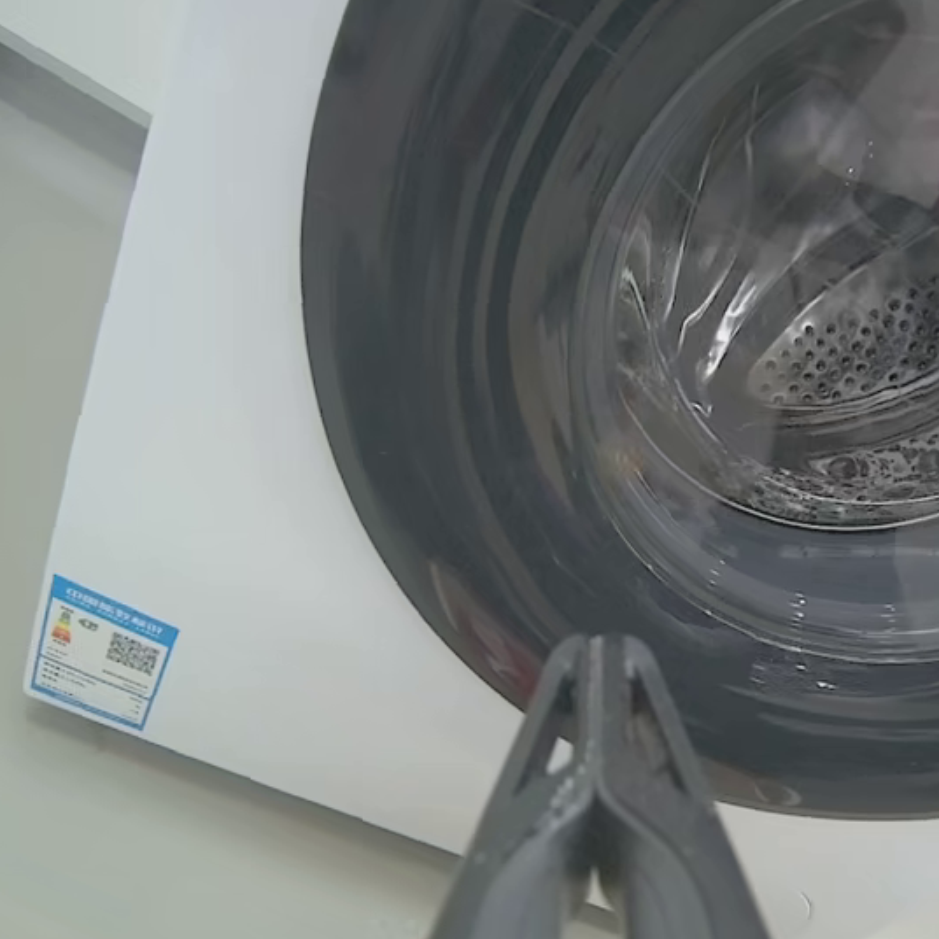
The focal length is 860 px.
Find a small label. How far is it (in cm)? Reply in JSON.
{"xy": [100, 656], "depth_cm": 46.3}
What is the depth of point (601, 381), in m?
0.361
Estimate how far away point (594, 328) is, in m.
0.343
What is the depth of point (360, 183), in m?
0.278
